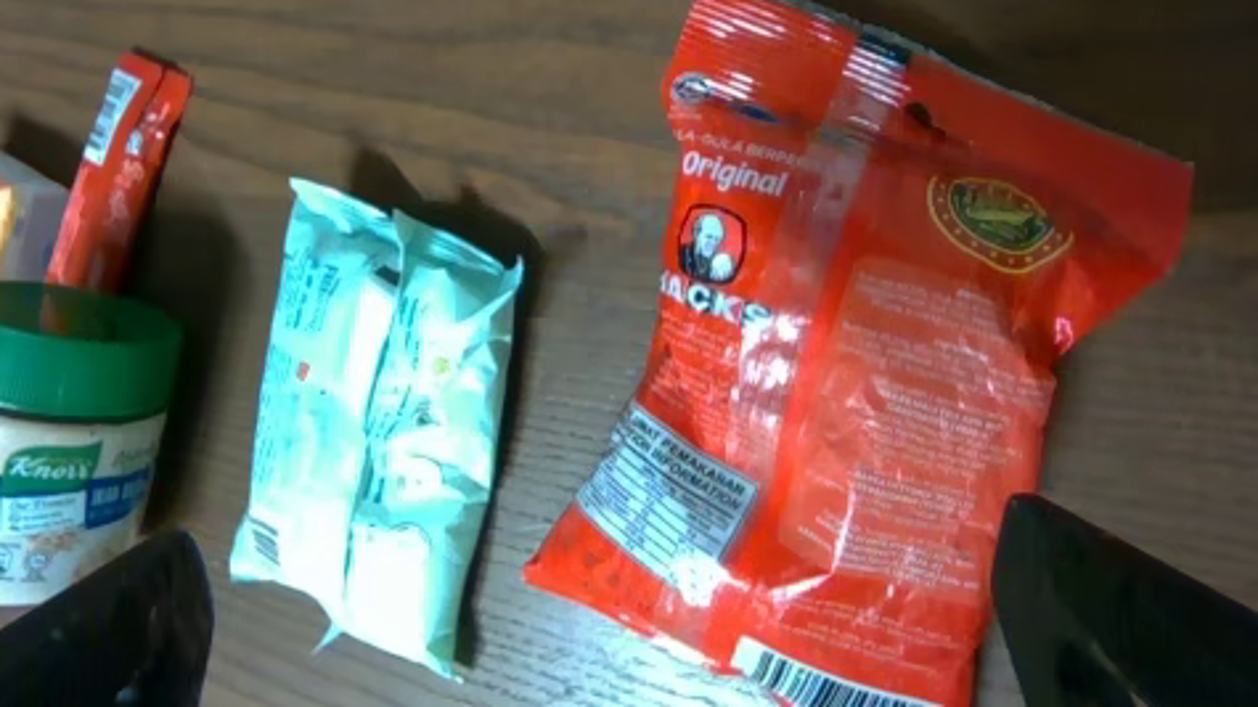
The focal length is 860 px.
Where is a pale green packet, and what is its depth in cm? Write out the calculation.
Pixel: (380, 424)
Opposite edges: (343, 630), (412, 220)
Size in the image = sqrt((412 - 343)^2 + (630 - 220)^2) = 416 px
Actual size: about 11.7 cm
Depth = focal length * actual size / size in the image = 860 * 11.7 / 416 = 24.2 cm
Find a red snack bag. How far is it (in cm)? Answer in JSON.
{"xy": [920, 226], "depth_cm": 17.1}
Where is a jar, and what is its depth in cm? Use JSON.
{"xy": [38, 427], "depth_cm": 24.0}
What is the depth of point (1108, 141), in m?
0.184
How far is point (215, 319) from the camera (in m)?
0.288
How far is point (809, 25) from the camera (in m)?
0.193
